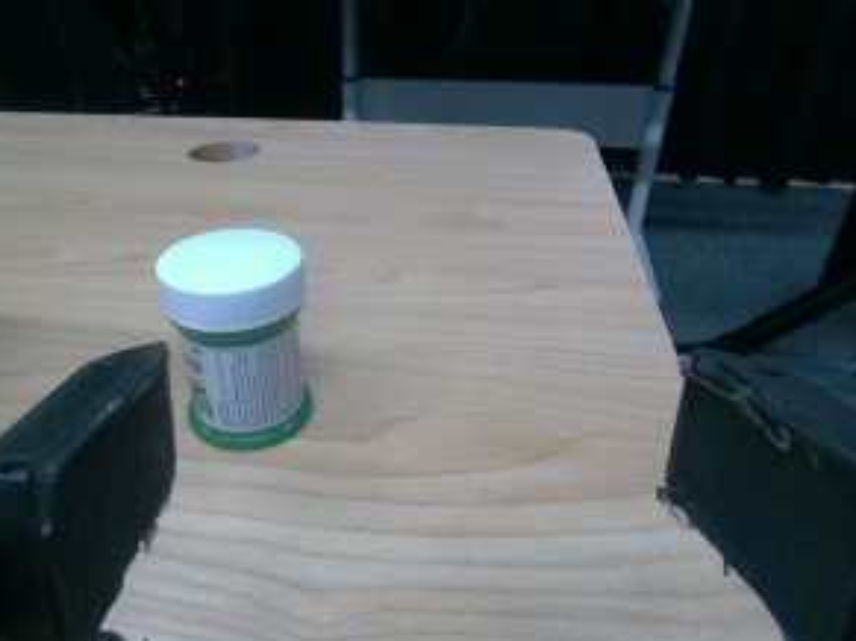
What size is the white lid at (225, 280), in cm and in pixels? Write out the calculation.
Physical size ≈ 3.7 cm
Opposite edges: (160, 280), (304, 280)
Size in pixels = 304 − 160 = 144 px
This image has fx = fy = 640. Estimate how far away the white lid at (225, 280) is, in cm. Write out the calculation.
Distance from the camera = focal length × physical size ÷ size in pixels = 640 × 3.7 ÷ 144 = 16.4 cm
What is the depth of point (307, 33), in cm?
189.1
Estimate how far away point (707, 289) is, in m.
1.575
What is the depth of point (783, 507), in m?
0.075
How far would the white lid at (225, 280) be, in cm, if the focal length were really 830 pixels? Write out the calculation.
Distance from the camera = focal length × physical size ÷ size in pixels = 830 × 3.7 ÷ 144 = 21.3 cm
